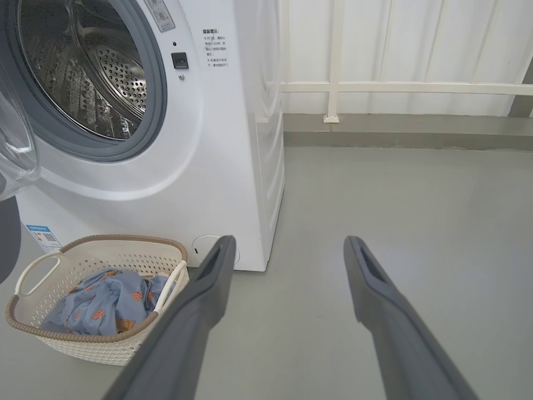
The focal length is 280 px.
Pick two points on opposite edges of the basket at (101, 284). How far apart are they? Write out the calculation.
Real size ≈ 22.7 cm
Edges: (65, 353), (127, 235)
Apparent size = √((127 - 65)² + (353 - 235)²) = 133 px
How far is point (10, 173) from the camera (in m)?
0.35
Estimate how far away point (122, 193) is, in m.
0.54
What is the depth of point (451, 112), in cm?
125.1
